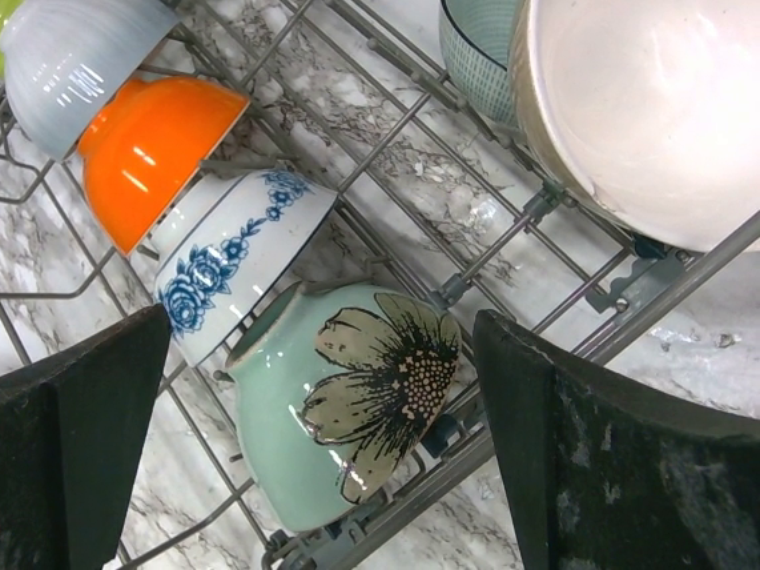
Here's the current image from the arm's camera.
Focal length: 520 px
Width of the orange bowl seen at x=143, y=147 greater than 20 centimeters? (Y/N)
N

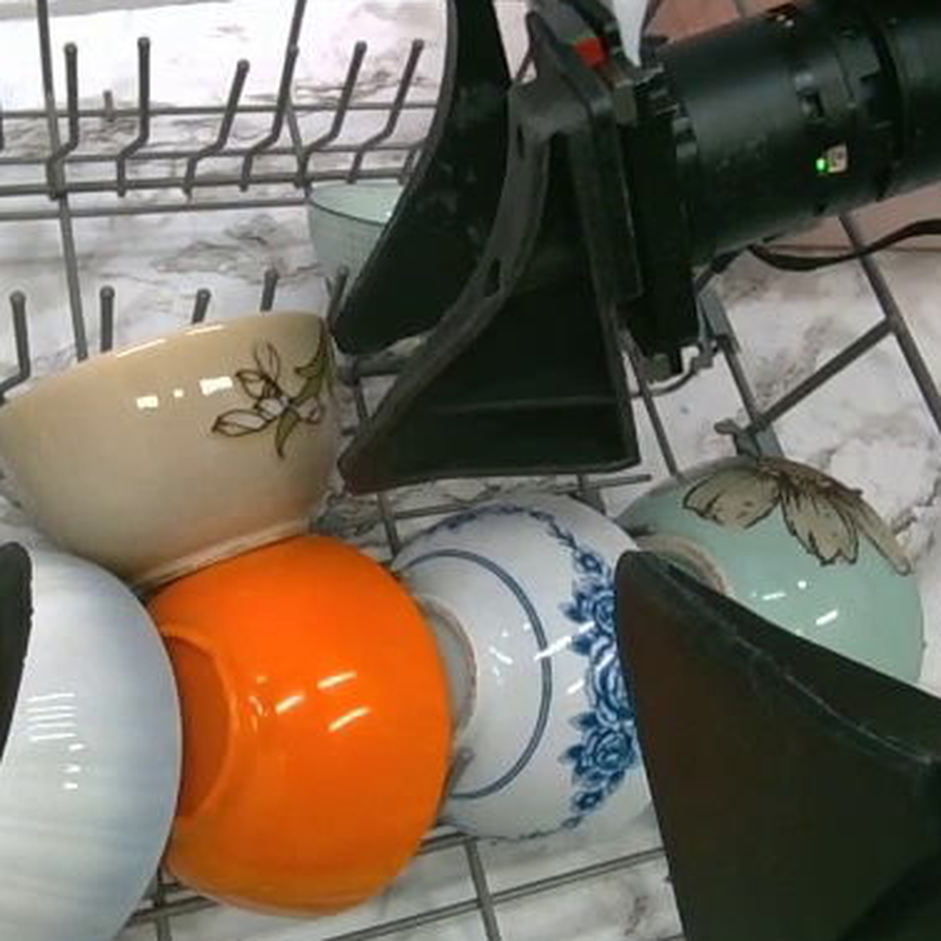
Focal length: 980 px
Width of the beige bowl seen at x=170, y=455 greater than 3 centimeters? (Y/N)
Y

